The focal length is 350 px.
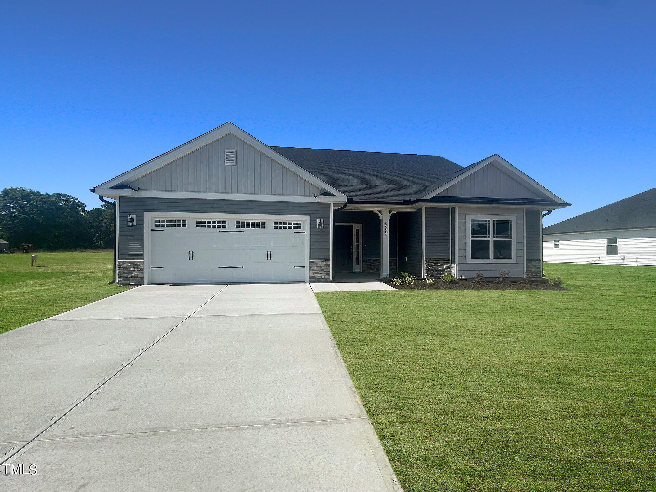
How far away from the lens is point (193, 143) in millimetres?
12172

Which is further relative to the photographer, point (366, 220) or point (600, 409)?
point (366, 220)

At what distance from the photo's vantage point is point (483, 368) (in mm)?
4074

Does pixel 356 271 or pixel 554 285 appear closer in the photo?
pixel 554 285

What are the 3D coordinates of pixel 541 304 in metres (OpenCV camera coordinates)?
(5.33, 1.46, 8.74)

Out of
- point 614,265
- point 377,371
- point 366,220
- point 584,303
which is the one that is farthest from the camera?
point 614,265

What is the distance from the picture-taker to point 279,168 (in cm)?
1273

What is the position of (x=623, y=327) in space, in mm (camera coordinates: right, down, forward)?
(5282, 1451, 6258)

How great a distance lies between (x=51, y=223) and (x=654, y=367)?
72831 mm

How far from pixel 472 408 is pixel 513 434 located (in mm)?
457

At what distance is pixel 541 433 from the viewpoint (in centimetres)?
266

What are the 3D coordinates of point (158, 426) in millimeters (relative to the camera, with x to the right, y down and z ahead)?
(-1375, 1462, 2844)

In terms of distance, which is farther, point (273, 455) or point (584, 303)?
point (584, 303)

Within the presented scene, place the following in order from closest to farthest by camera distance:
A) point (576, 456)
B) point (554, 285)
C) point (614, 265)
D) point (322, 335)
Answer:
point (576, 456) < point (322, 335) < point (554, 285) < point (614, 265)

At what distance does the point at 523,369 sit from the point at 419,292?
686cm

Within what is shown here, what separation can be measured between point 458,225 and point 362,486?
40.8 ft

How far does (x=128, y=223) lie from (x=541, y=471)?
12927 mm

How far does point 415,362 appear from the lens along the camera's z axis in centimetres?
427

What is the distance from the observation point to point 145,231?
476 inches

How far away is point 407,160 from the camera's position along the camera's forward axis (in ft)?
61.1

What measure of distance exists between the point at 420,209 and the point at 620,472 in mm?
12108

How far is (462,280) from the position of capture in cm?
1299

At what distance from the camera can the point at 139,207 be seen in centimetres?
1205
